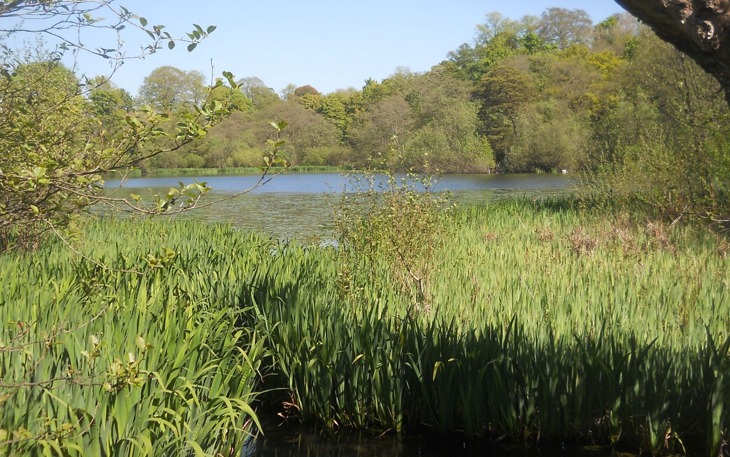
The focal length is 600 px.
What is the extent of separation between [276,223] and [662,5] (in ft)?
42.7

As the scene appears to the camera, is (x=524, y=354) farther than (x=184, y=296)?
No

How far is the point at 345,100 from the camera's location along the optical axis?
224 ft

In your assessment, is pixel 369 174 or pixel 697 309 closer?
pixel 697 309

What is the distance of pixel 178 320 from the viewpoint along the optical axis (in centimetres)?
381

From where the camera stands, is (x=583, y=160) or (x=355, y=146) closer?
(x=583, y=160)

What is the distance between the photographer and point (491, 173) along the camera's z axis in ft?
149

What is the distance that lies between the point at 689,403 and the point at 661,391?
257 millimetres

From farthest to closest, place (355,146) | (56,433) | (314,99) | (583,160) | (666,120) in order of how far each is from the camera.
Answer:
1. (314,99)
2. (355,146)
3. (583,160)
4. (666,120)
5. (56,433)

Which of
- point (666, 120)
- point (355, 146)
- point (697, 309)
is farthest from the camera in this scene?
point (355, 146)

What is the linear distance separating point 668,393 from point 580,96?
48.2m

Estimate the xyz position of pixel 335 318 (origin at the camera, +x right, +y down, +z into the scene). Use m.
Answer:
(-0.22, 0.67, 4.44)

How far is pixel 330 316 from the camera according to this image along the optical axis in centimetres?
446

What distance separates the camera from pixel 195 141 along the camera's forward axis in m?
2.97

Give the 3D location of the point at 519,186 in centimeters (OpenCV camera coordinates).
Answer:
(718, -194, 2786)

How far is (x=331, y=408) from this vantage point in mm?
4307

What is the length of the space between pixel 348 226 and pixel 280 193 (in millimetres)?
21399

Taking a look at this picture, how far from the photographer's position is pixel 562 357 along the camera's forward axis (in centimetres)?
380

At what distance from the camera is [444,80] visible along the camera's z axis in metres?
52.2

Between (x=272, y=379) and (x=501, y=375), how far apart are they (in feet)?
6.06

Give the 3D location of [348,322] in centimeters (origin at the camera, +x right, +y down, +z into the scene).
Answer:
(-13, 70, 447)

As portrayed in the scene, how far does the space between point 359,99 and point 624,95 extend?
41.6 meters

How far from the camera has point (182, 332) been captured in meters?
3.63
